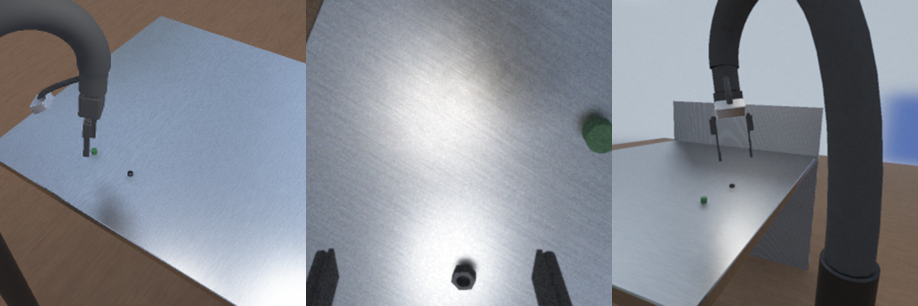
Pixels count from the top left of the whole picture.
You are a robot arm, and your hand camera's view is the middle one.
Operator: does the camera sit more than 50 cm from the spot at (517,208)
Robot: Nope.
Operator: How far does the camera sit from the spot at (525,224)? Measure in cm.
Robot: 27 cm.
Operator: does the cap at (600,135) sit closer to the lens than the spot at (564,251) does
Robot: Yep.
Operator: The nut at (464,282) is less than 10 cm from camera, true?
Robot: Nope.
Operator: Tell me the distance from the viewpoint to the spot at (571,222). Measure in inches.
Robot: 10 in.
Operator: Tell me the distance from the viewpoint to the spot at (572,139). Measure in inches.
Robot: 9 in.
